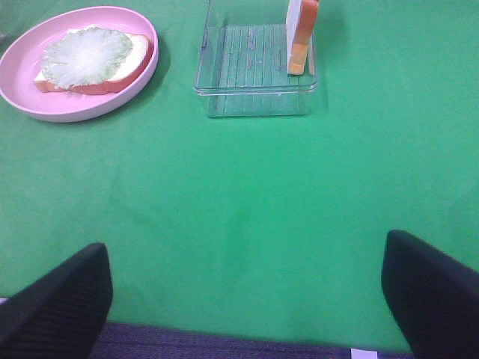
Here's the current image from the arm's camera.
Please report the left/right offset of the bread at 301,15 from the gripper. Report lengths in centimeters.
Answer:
right 7.1 cm
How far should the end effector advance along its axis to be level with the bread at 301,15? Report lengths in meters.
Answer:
0.318 m
